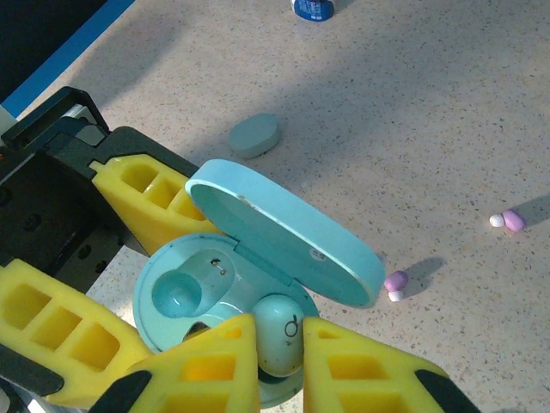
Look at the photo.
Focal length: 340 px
Query: Is the teal earbud seen at (x=279, y=328) nearer the camera than the closed teal case seen at (x=254, y=134) is?
Result: Yes
Query: How far does the spot at (x=45, y=334) lie from the point of view of this shot in cm? No need to be exact. Digits only.
Result: 9
Query: How far is the spot at (x=198, y=107) beyond the spot at (x=161, y=280) as seen from the camera in cm? No need to be exact. Digits only.
Result: 35
Query: What's the distance from my viewpoint to the spot at (x=528, y=315) in cm? No need to be exact. Digits only.
Result: 28
Query: What's the camera's distance to the spot at (x=204, y=81) in cm? No need to be exact. Digits only.
Result: 46
